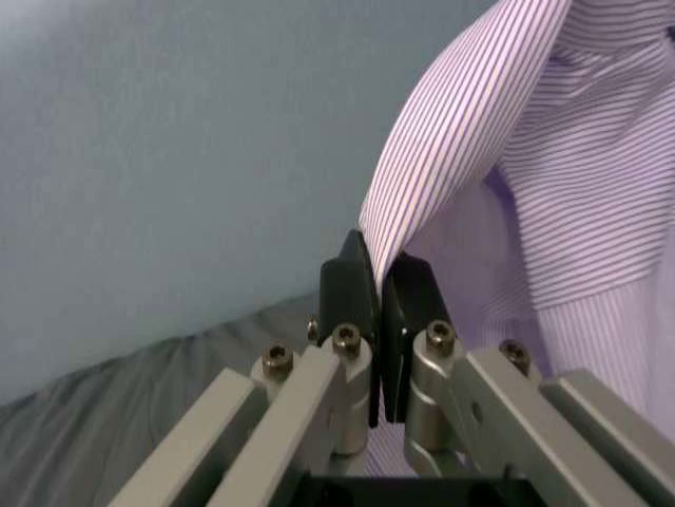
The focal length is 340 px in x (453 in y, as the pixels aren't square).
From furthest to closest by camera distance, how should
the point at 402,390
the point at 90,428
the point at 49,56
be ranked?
1. the point at 90,428
2. the point at 49,56
3. the point at 402,390

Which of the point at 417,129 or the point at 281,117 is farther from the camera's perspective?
the point at 281,117

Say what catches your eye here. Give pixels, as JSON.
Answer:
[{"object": "striped cloth", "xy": [506, 179]}]

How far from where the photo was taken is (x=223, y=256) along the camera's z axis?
19.72 inches

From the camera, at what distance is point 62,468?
447 millimetres

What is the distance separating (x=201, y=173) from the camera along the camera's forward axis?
1.423 feet

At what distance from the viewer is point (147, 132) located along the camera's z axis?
40.2 centimetres

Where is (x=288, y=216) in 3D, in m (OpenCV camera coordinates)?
(-0.064, -0.041, 0.475)

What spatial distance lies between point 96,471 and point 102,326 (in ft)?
0.60

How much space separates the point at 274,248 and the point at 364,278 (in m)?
0.40

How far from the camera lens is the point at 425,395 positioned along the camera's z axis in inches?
3.68

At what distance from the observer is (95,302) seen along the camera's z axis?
0.52m

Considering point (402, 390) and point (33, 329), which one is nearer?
point (402, 390)

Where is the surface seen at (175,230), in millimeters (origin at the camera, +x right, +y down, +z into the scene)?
(-220, -26, 472)

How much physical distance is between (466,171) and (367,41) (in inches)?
11.89

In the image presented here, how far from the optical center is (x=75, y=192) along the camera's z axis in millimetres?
432

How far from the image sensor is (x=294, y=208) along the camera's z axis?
18.53 inches

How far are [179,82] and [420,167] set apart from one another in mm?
354
